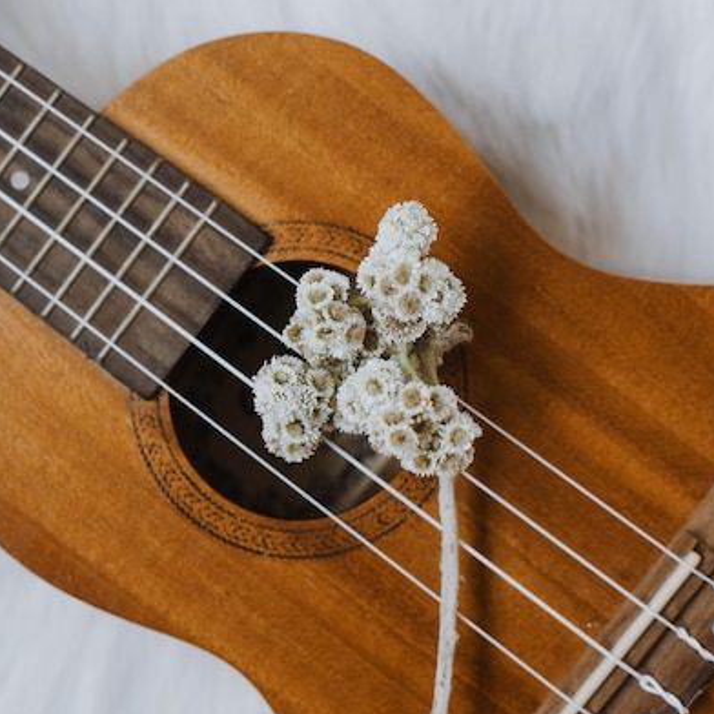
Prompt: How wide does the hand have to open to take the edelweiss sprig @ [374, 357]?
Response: Maybe 0.056 m.

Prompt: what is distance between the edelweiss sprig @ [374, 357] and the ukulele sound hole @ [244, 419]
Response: I'd say 0.077 m.

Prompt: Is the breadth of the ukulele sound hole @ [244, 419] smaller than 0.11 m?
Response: Yes

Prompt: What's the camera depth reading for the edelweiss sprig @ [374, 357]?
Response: Roughly 0.365 m.

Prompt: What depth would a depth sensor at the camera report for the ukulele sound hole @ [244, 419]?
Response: Approximately 0.437 m.

